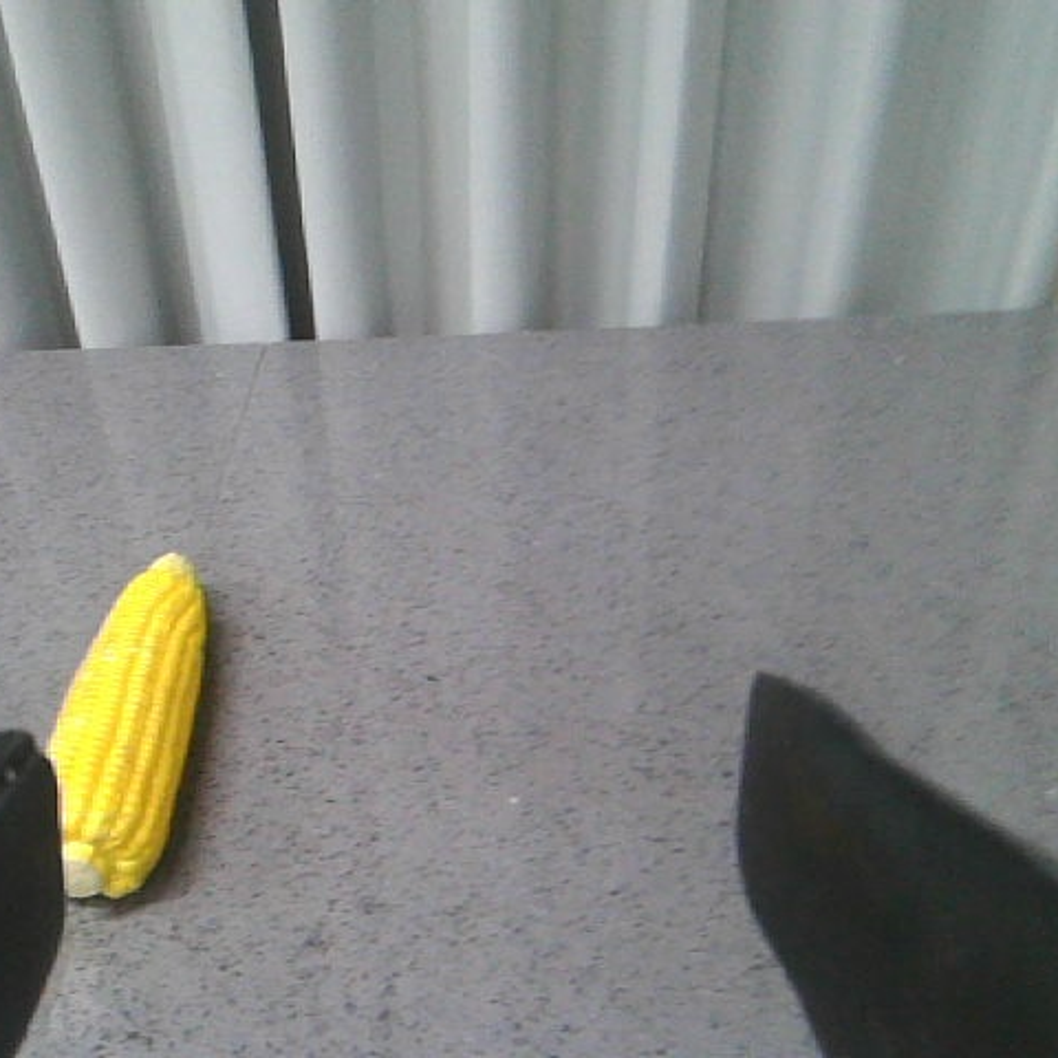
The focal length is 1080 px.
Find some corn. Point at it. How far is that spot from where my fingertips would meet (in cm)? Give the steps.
Where the fingertips would meet: at (413, 801), depth ≈ 11.7 cm
Corn: at (120, 737), depth ≈ 39.4 cm
Ahead = object depth − fingertip depth = 39.4 − 11.7 = 27.7 cm
Right of the fingertips ≈ -9.9 cm
Down from the fingertips ≈ 5.3 cm
Distance = √(ahead² + right² + down²) = √(27.7² + (-9.9)² + 5.3²) = 29.9 cm
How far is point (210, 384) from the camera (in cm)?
74.0
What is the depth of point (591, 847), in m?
0.396
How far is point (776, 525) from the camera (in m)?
0.558
